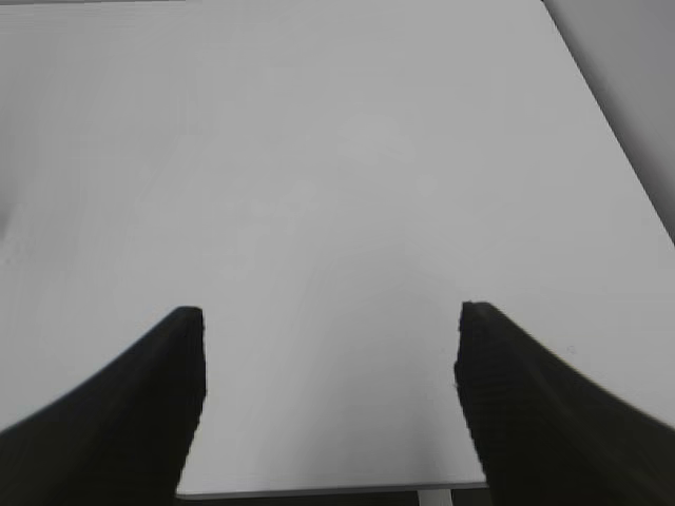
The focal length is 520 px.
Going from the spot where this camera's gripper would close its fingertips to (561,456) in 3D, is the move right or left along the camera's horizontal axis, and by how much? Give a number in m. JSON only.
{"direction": "right", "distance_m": 0.033}

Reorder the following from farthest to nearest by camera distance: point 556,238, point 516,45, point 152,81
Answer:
1. point 516,45
2. point 152,81
3. point 556,238

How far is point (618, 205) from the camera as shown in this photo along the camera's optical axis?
0.465 meters

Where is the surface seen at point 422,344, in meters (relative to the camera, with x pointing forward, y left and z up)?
(0.381, -0.061, -0.081)

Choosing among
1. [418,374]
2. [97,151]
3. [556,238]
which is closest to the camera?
[418,374]

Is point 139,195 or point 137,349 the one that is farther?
point 139,195

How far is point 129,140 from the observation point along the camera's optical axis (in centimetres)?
49.8

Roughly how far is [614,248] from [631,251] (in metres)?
0.013

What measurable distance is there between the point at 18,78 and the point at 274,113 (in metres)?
0.275

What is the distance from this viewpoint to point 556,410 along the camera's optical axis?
77 millimetres

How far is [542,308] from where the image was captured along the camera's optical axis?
40.1 centimetres

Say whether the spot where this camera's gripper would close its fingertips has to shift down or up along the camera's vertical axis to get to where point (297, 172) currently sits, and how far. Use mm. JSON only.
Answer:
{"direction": "up", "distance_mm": 83}

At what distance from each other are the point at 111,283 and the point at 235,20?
1.215 feet

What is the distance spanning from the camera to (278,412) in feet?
1.146

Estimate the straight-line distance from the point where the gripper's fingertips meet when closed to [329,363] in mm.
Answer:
258

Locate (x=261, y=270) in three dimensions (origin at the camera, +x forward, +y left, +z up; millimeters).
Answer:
(415, 63, -29)

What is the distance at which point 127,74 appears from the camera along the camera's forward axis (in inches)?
21.93

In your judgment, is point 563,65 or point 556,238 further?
point 563,65

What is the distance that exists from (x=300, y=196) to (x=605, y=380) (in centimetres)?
27.8

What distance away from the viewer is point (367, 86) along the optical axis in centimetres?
55.7

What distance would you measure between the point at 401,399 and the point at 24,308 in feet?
0.938

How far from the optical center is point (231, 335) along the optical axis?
38.1 centimetres

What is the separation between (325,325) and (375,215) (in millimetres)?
114

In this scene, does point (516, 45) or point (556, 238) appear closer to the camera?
point (556, 238)

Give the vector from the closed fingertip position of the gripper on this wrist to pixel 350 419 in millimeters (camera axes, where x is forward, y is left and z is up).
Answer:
(227, -8, -99)

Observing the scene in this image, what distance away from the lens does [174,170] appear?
0.477 metres

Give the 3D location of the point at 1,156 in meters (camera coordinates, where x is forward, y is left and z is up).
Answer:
(0.481, 0.312, 0.071)
